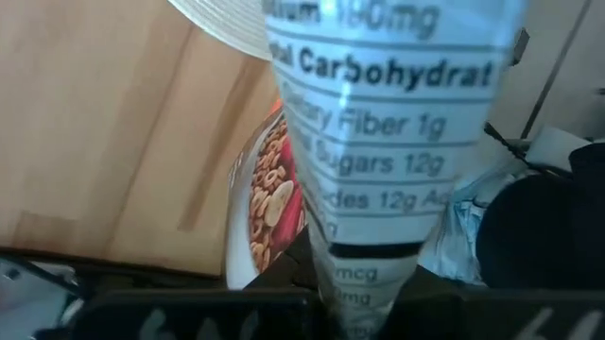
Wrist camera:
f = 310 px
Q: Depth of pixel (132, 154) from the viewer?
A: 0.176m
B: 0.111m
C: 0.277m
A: C: 0.277m
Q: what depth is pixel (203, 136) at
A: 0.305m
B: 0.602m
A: A: 0.305m
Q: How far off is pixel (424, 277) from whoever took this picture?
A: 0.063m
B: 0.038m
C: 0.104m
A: A: 0.063m
